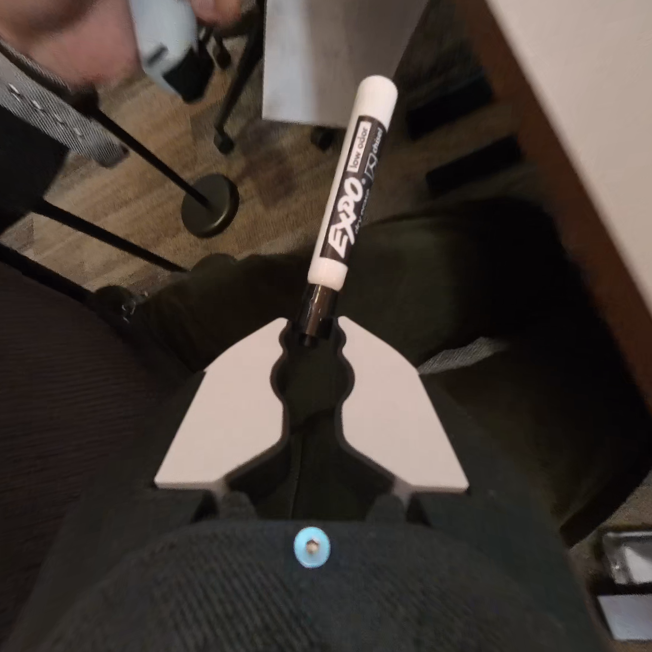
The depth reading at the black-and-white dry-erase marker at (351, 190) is 130mm.
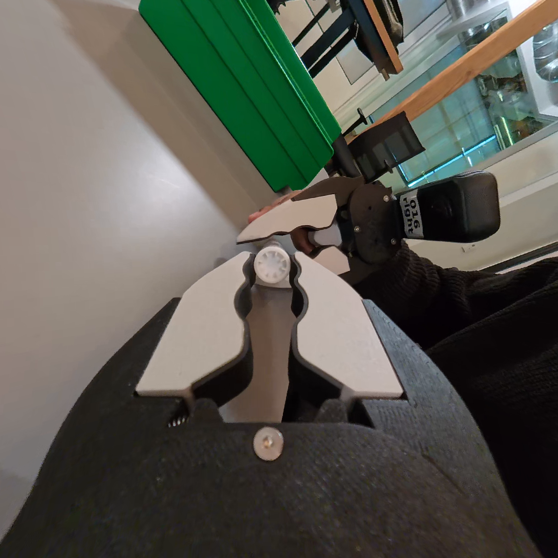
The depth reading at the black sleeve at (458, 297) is 335mm.
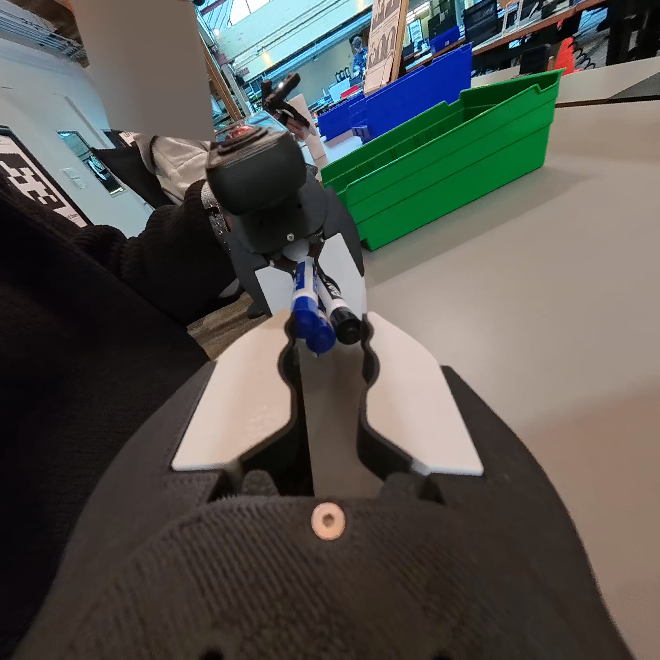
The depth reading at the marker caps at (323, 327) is 159mm.
